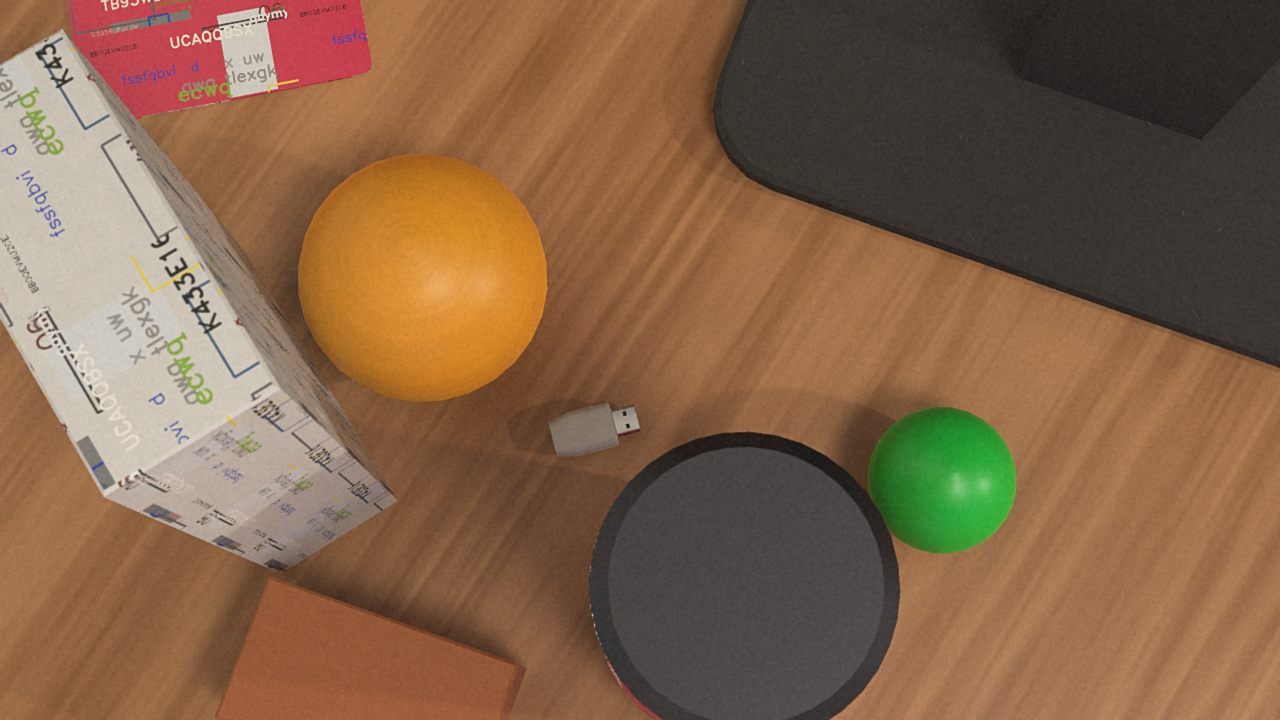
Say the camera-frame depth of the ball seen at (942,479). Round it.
45 centimeters

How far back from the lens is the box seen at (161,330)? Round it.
33 centimeters

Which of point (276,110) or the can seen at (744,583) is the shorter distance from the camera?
the can seen at (744,583)

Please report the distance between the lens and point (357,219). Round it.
44 centimeters

